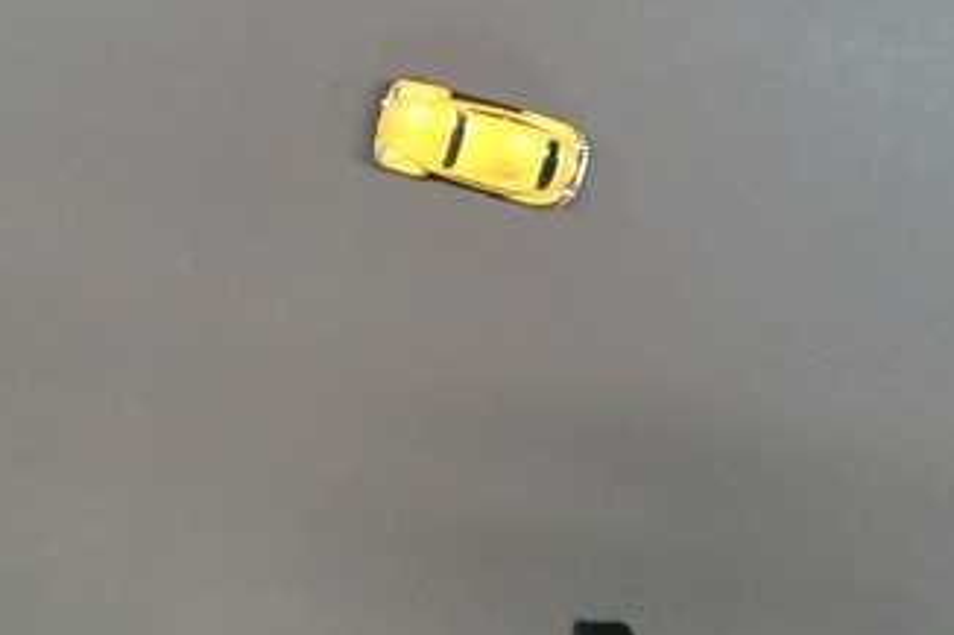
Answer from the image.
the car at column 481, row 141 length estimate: 4.3 inches
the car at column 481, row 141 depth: 22.5 inches
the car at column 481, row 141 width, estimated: 1.8 inches
